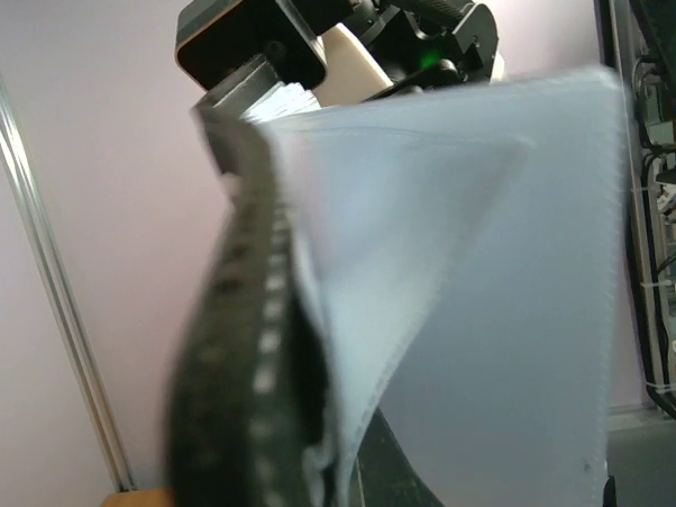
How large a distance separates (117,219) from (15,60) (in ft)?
1.053

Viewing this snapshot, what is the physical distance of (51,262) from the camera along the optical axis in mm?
794

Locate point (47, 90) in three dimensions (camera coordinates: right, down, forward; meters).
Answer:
(-0.508, -0.285, 0.748)

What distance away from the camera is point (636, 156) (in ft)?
2.186

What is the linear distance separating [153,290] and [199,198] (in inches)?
7.76

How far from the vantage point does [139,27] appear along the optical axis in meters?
0.714

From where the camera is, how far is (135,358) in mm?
833

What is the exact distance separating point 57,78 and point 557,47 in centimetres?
82.4

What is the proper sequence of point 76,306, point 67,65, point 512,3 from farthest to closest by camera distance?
1. point 76,306
2. point 67,65
3. point 512,3

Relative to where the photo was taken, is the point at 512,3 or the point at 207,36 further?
the point at 512,3

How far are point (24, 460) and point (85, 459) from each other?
0.450 ft

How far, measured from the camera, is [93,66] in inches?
28.89

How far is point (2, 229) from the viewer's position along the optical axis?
727mm

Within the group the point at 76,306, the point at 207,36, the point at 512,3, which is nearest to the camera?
the point at 207,36

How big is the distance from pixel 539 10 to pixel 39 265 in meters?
0.944

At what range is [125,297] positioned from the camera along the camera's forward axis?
811 mm

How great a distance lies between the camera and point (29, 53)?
0.738 meters

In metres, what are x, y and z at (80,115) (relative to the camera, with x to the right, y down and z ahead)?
(-0.451, -0.242, 0.752)

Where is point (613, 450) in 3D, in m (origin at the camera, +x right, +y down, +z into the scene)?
(0.429, 0.306, 0.689)

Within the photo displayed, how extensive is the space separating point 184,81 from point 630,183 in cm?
72.7

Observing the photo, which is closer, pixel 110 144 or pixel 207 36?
pixel 207 36

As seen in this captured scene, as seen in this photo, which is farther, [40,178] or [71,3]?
[40,178]

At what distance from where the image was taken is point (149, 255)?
2.597 ft
